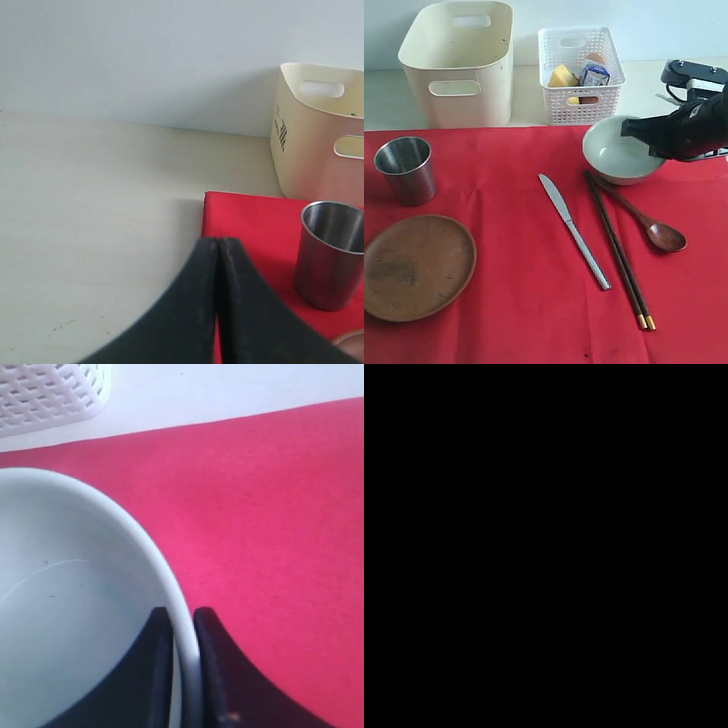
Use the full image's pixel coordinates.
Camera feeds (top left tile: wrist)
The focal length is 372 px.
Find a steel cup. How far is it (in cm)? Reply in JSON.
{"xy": [340, 255], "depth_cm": 30.5}
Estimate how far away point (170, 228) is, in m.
0.438
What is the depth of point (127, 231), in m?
0.423
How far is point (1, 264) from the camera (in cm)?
36.3
